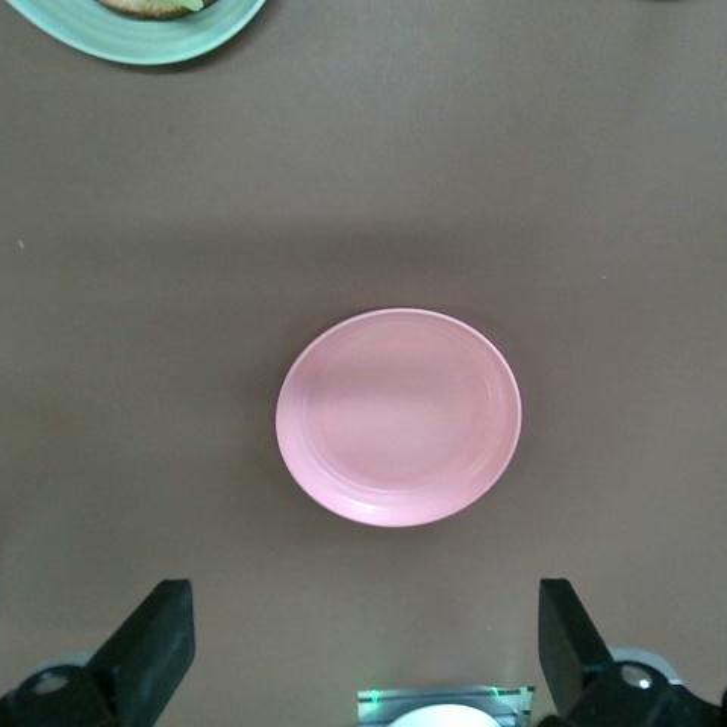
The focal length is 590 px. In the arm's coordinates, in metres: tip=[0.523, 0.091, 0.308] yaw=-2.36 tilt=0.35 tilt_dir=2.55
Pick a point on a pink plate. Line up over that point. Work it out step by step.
Pink plate: at (397, 417)
Going straight down, the gripper lands at: (360, 281)
Offset right in the picture ≈ 0.026 m
Offset up in the picture ≈ -0.119 m
Picture right, in the arm's axes = (cos(yaw), sin(yaw)) = (cos(-2.36), sin(-2.36)) = (-0.710, -0.704)
Picture up, in the arm's axes = (-sin(yaw), cos(yaw)) = (0.704, -0.710)
Move = offset right * picture right + offset up * picture up = 0.026 * (-0.710, -0.704) + (-0.119) * (0.704, -0.710) = (-0.102, 0.066) m
Target = tip + move = (0.523, 0.091) + (-0.102, 0.066) = (0.421, 0.157) m
Distance to move = sqrt((-0.102)^2 + 0.066^2) = 0.121 m
Lined up before the move (within 0.02 m)? 0.121 >= 0.02, so no
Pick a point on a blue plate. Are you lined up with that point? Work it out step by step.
Blue plate: at (99, 31)
Going straight down, the gripper lands at: (360, 281)
Offset right in the picture ≈ -0.154 m
Offset up in the picture ≈ 0.170 m
Picture right, in the arm's axes = (cos(yaw), sin(yaw)) = (cos(-2.36), sin(-2.36)) = (-0.710, -0.704)
Picture up, in the arm's axes = (-sin(yaw), cos(yaw)) = (0.704, -0.710)
Move = offset right * picture right + offset up * picture up = -0.154 * (-0.710, -0.704) + 0.170 * (0.704, -0.710) = (0.229, -0.012) m
Target = tip + move = (0.523, 0.091) + (0.229, -0.012) = (0.752, 0.079) m
Distance to move = sqrt(0.229^2 + (-0.012)^2) = 0.229 m
Lined up (within 0.02 m)? 0.229 >= 0.02, so no
